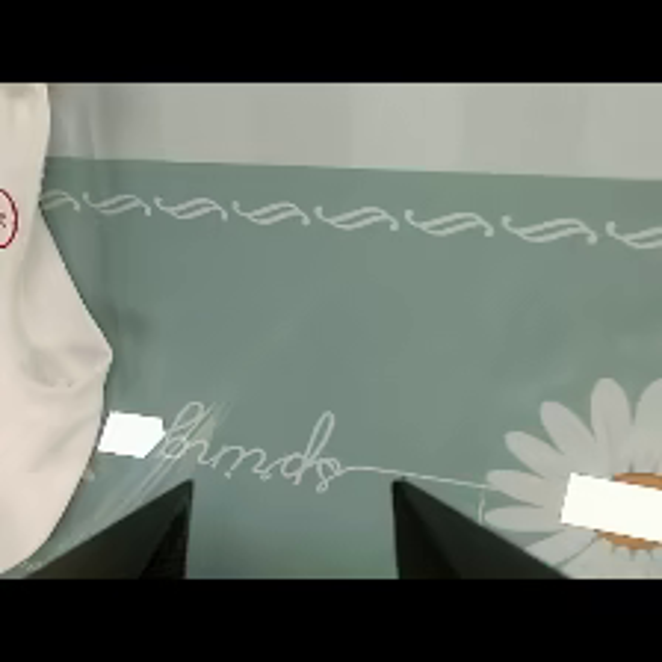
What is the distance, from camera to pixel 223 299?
29.6 cm

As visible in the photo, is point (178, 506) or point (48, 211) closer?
point (178, 506)

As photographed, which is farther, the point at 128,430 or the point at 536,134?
the point at 128,430

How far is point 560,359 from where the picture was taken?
259mm

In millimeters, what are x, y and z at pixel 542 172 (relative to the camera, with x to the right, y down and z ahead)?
(88, -68, 235)

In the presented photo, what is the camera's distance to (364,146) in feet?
0.820

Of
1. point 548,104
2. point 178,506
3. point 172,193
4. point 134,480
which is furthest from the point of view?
point 134,480

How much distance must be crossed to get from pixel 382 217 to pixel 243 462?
0.139 meters

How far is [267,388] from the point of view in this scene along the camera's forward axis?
308mm

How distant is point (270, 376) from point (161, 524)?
0.491 feet

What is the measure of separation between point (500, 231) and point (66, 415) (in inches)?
9.19

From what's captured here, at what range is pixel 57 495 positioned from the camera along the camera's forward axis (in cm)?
38.0

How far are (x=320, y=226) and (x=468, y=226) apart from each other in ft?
0.186

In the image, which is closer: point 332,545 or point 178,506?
point 178,506

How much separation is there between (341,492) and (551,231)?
14.9cm

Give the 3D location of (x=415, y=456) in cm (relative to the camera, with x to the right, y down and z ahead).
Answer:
(5.6, 3.8, 29.8)

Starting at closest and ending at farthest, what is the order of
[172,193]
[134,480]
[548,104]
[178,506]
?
[178,506] → [548,104] → [172,193] → [134,480]

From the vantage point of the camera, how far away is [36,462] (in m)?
0.377

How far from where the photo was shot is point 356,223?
263 mm

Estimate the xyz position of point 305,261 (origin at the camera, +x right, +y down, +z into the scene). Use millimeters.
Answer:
(8, -44, 276)

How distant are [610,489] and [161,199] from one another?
0.719ft

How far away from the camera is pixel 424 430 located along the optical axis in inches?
11.45

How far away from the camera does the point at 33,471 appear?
1.250ft
